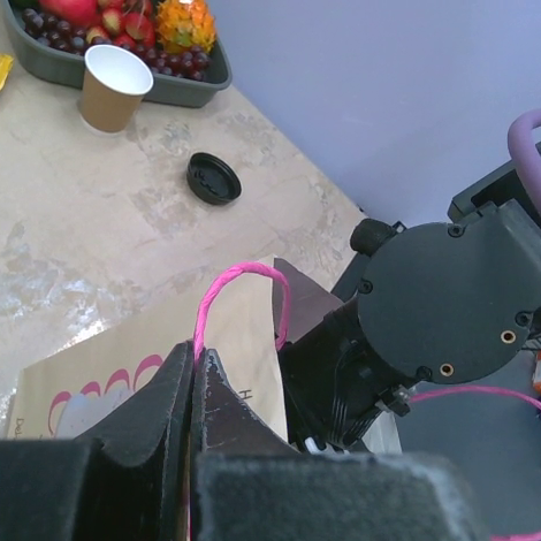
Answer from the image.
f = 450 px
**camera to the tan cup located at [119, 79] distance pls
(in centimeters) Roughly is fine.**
roughly 57 centimeters

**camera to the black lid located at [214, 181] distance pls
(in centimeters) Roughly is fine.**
roughly 68 centimeters

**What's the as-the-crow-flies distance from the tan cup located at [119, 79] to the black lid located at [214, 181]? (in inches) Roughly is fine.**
roughly 8 inches

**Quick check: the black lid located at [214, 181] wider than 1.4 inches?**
yes

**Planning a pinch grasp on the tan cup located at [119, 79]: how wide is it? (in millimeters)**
roughly 80 millimeters

